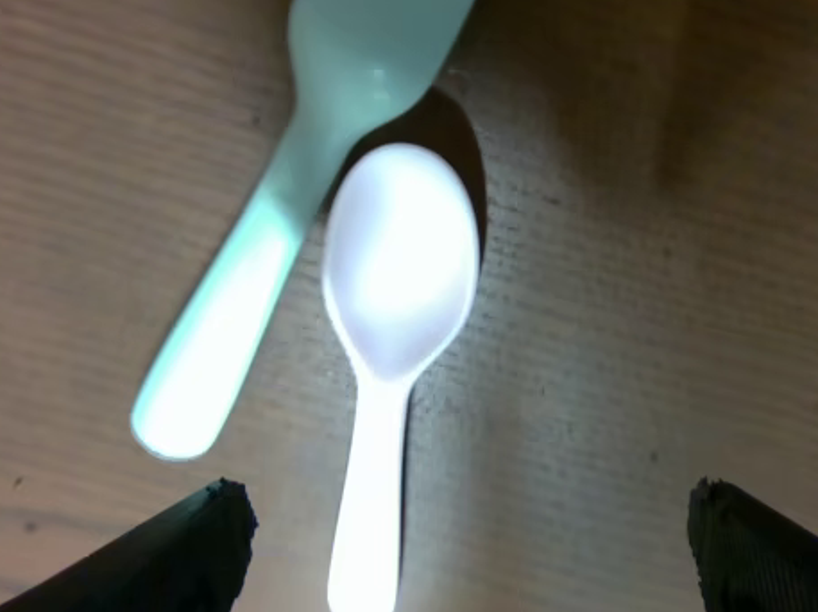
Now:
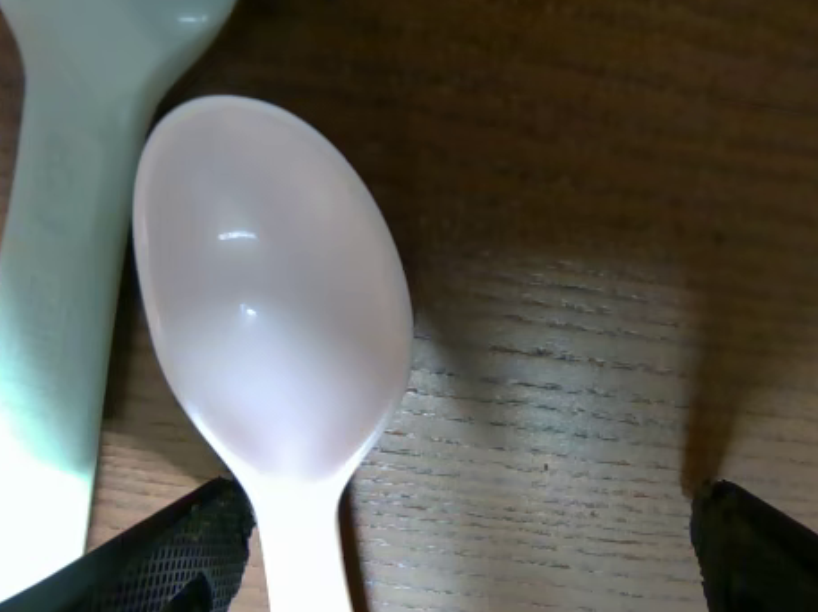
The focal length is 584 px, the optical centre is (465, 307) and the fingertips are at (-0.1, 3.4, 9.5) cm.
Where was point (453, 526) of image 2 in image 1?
[475, 427]
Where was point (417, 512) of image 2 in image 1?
[454, 413]
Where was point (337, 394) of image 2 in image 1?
[418, 320]
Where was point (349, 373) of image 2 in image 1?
[433, 307]
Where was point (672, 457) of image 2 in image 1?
[626, 395]
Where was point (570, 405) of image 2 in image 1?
[563, 349]
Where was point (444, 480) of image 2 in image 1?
[475, 391]
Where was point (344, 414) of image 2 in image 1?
[425, 333]
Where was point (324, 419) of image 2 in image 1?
[408, 337]
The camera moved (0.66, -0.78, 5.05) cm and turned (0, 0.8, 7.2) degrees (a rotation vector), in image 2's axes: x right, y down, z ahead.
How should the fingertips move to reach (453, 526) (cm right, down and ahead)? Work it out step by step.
In image 1: (475, 427)
Lens distortion: small
Without the rotation = (475, 427) rotated by (0, -0.8, -7.2) degrees = (482, 425)
Disparity in y = 425 - 526 = -101 px
Pixels from centre = 425 - 307 = 118 px
Depth = (focal length × move down - pixels from centre × move ahead) / disparity = (584 × (-0.78) - 118 × 5.05) / (-101) = (-455.52 - 595.9) / (-101) = -1051.42 / (-101) = 10.4 cm
Right of the camera = (x - centre x) × depth / focal length = (453 - 465) × 10.4 / 584 = -0.2 cm
Down from the camera = (y - centre y) × depth / focal length = (526 - 307) × 10.4 / 584 = 3.9 cm
Offset = (right, down, depth) - fingertips = (-0.2, 3.9, 10.4) - (-0.1, 3.4, 9.5) = (-0.1, 0.5, 0.9) cm
Between the fingers? maybe
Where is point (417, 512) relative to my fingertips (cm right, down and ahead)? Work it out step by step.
In image 1: (454, 413)
Lens distortion: small
Without the rotation = (454, 413) rotated by (0, -0.8, -7.2) degrees = (459, 414)
Disparity in y = 414 - 512 = -98 px
Pixels from centre = 414 - 307 = 107 px
Depth = (focal length × move down - pixels from centre × move ahead) / disparity = (584 × (-0.78) - 107 × 5.05) / (-98) = (-455.52 - 540.35) / (-98) = -995.87 / (-98) = 10.2 cm
Right of the camera = (x - centre x) × depth / focal length = (417 - 465) × 10.2 / 584 = -0.8 cm
Down from the camera = (y - centre y) × depth / focal length = (512 - 307) × 10.2 / 584 = 3.6 cm
Offset = (right, down, depth) - fingertips = (-0.8, 3.6, 10.2) - (-0.1, 3.4, 9.5) = (-0.7, 0.2, 0.7) cm
Between the fingers? yes
